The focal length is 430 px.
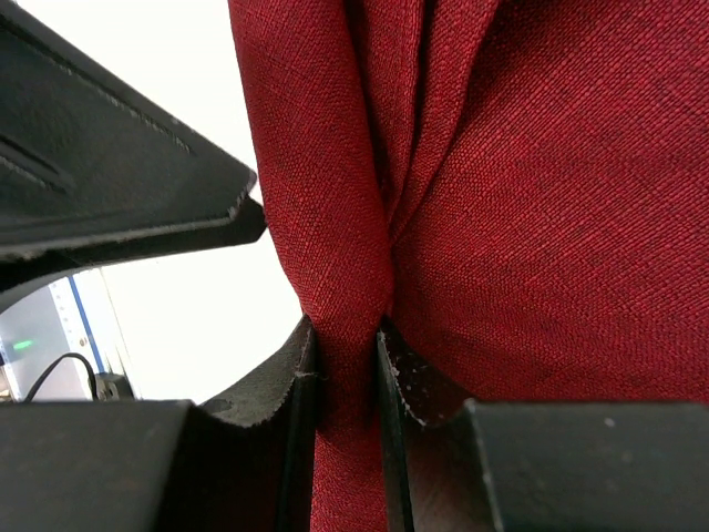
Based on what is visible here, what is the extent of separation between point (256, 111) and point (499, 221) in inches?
2.88

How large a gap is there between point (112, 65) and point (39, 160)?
0.188m

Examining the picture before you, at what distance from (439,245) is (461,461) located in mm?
95

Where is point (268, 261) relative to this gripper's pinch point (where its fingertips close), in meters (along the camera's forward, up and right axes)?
(0.039, 0.023, -0.034)

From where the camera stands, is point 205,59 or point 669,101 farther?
point 205,59

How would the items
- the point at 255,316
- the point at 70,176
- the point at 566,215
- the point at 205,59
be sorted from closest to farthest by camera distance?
the point at 70,176 < the point at 566,215 < the point at 205,59 < the point at 255,316

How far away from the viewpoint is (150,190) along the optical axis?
0.087 meters

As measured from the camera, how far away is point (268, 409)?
76mm

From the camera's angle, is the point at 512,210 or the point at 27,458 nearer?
the point at 27,458

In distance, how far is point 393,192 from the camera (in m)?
0.132

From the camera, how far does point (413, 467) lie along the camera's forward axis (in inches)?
2.71

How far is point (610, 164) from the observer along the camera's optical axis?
104 mm

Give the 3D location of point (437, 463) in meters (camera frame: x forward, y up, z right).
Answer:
(0.050, -0.023, 0.010)

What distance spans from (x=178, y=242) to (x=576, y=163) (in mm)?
121

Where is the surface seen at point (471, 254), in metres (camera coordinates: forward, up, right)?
(0.127, 0.004, 0.035)

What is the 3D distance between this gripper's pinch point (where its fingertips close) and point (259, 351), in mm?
79

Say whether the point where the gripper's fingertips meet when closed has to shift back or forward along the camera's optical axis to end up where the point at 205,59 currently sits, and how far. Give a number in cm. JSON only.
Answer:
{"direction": "forward", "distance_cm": 3.2}

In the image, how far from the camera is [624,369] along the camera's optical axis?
12.0 cm

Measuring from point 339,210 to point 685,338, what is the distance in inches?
3.73

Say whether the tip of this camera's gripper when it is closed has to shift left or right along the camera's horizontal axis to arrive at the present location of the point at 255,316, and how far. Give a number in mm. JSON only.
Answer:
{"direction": "left", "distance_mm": 44}

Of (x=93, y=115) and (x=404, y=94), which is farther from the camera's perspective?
(x=404, y=94)

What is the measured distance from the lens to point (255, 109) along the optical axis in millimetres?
118

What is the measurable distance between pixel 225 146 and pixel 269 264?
5.5cm

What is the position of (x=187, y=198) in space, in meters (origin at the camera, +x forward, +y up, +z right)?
(0.089, 0.014, -0.034)

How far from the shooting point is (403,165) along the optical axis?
127mm

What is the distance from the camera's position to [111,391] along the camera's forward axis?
33.9 cm

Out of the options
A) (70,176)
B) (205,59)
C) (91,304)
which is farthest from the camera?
(91,304)
